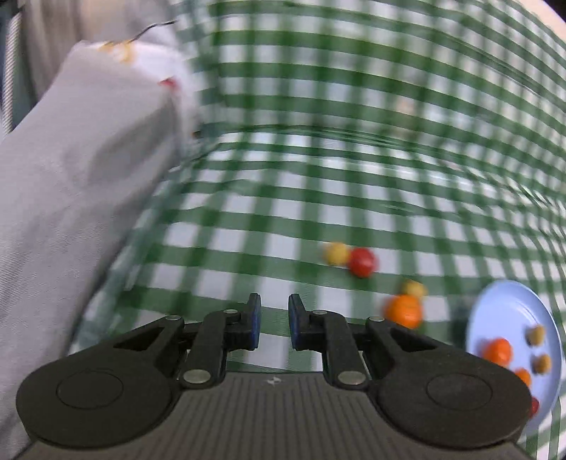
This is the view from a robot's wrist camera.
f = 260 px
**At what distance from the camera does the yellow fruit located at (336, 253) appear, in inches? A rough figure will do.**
11 in

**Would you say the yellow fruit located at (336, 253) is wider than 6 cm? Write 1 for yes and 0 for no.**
0

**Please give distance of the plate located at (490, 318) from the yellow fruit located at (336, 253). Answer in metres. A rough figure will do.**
0.22 m

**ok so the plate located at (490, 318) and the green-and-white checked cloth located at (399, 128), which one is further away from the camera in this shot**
The green-and-white checked cloth

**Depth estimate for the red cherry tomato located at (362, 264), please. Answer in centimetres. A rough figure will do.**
27 cm

